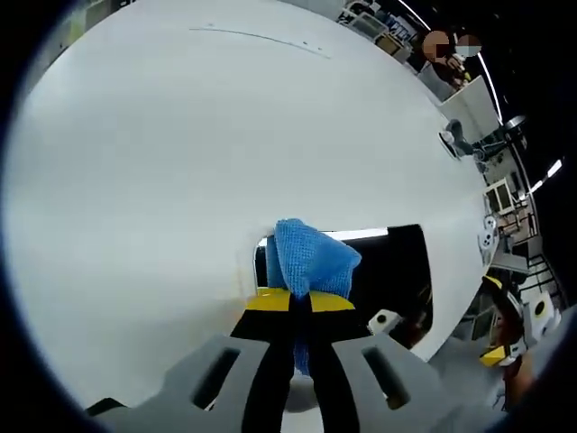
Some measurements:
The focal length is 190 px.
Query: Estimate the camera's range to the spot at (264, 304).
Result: 9.8 cm.
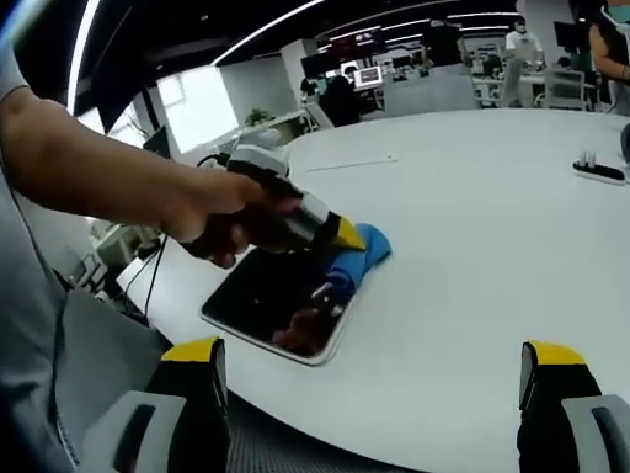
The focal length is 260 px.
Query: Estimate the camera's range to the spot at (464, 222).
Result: 31.5 cm.
